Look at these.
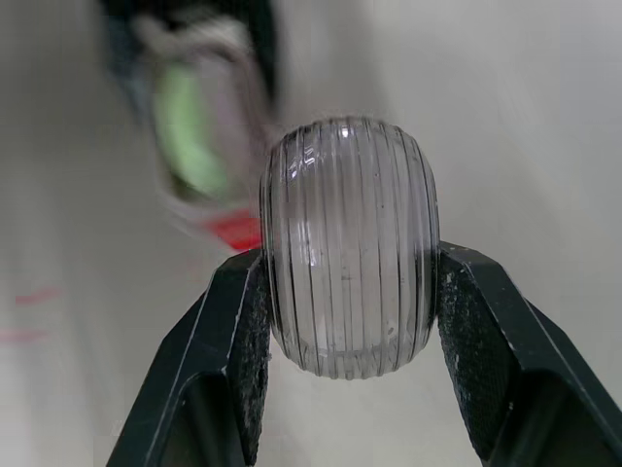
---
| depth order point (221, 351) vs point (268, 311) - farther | point (268, 311) |
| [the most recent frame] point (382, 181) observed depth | 3.4 inches |
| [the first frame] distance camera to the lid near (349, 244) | 3.3 inches |
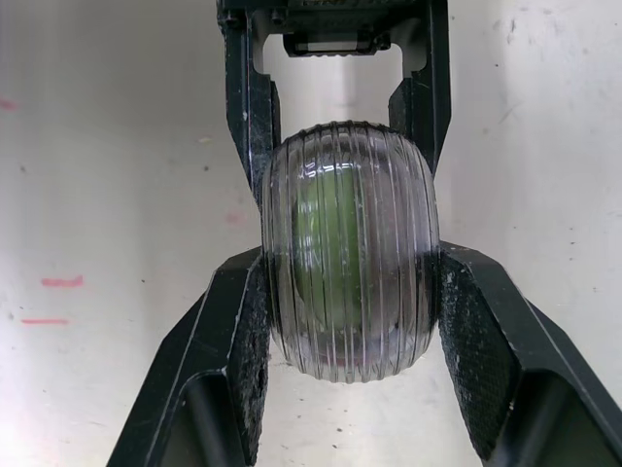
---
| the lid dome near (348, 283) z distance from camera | 3.3 inches |
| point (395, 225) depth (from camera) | 3.4 inches |
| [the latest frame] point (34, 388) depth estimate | 7.4 inches |
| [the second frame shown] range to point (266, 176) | 4.0 inches |
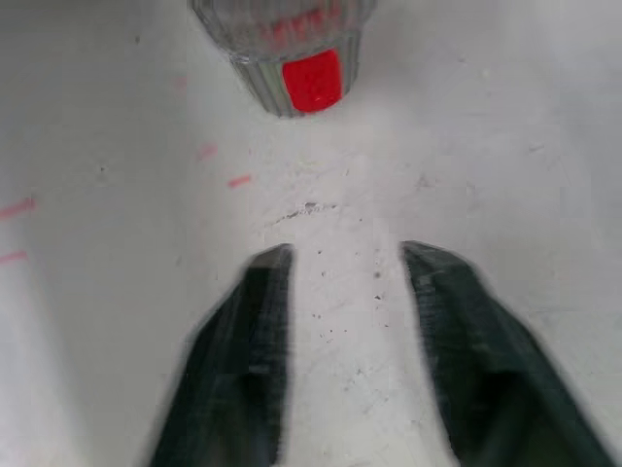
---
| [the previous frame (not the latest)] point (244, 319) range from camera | 2.8 inches |
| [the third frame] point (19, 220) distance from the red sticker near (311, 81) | 5.5 inches |
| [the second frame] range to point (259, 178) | 4.2 inches |
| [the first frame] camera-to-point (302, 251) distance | 3.4 inches |
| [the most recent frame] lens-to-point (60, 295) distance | 6.3 inches |
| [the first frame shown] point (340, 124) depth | 3.7 inches |
